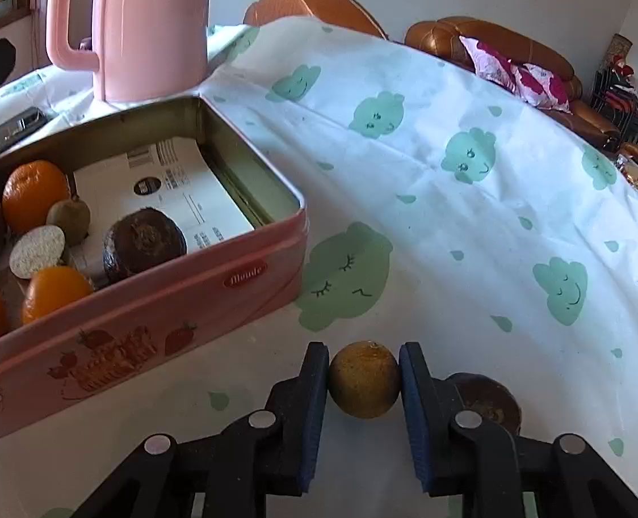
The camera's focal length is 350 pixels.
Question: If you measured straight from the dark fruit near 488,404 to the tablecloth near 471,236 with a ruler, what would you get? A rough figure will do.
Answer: about 126 millimeters

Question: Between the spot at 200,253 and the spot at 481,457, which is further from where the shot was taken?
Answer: the spot at 200,253

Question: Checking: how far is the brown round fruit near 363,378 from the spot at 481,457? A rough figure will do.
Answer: about 49 millimeters

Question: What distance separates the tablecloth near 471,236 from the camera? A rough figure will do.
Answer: about 209 millimeters

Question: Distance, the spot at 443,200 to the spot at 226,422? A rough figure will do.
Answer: about 195 millimeters

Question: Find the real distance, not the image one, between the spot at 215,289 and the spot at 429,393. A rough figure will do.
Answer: about 80 millimeters

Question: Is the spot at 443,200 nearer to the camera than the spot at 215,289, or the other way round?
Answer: the spot at 215,289

